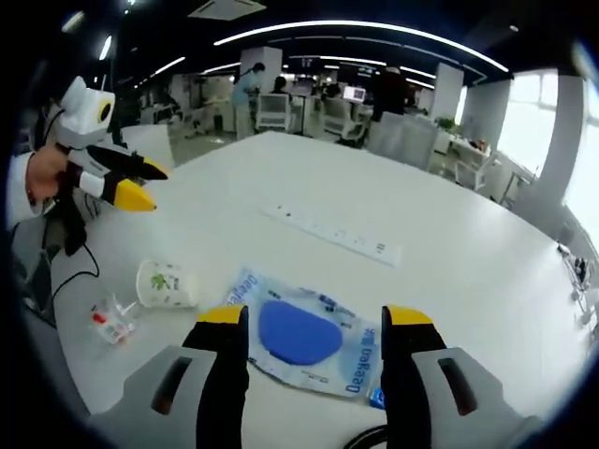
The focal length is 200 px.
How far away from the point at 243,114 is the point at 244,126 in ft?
0.76

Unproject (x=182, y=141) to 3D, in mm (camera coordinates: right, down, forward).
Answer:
(-2820, -1667, 3437)

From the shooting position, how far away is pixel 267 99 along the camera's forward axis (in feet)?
8.13

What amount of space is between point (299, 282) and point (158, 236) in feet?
1.01

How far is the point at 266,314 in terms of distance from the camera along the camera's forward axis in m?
0.23

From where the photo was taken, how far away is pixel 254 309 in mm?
240

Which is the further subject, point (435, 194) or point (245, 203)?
point (435, 194)

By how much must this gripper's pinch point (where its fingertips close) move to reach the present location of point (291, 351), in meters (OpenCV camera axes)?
(-0.034, 0.099, 0.063)

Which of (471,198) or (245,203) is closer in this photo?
(245,203)

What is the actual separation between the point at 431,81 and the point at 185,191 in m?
6.01

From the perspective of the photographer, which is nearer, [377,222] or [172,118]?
[377,222]

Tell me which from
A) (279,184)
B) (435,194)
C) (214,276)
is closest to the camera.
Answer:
(214,276)

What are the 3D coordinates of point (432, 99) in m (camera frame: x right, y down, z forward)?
(3.336, -3.234, 3.934)

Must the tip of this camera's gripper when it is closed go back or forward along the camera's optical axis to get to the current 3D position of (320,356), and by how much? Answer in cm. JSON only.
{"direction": "forward", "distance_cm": 6.0}

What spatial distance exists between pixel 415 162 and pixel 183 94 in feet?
17.28

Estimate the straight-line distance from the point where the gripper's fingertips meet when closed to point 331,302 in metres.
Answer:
0.14

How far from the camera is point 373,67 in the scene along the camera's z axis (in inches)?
93.89

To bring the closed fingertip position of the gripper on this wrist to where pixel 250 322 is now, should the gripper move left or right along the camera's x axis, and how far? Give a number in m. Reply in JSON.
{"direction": "left", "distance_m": 0.090}

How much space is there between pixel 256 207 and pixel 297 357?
12.79 inches

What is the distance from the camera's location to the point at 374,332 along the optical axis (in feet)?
0.67

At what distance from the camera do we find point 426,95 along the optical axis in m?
3.97

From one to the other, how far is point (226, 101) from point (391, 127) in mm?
3862

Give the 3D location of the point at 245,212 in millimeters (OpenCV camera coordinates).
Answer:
(-141, -11, 413)

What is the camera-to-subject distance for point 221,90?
12.779 feet

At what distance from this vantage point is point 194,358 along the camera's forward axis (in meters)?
0.05

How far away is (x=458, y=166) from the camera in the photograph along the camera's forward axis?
1868mm

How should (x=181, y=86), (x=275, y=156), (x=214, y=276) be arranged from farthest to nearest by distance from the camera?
(x=181, y=86) > (x=275, y=156) > (x=214, y=276)
